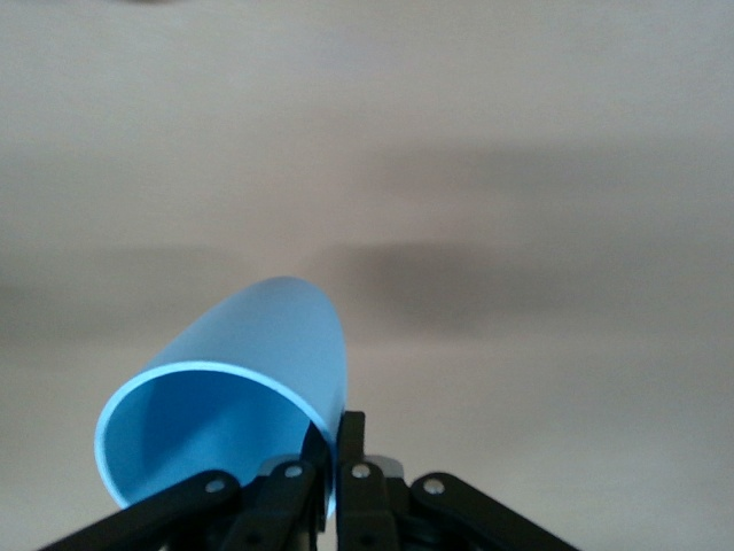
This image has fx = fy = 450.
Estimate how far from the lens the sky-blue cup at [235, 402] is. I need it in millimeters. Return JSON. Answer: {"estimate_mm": 209}
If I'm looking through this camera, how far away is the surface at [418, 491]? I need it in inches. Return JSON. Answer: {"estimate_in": 4.2}
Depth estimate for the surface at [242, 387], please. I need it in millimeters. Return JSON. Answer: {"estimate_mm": 218}
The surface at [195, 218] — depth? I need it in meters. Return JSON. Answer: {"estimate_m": 0.329}
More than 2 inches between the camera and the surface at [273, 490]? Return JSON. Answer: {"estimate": true}
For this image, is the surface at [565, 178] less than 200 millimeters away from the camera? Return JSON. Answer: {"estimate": false}
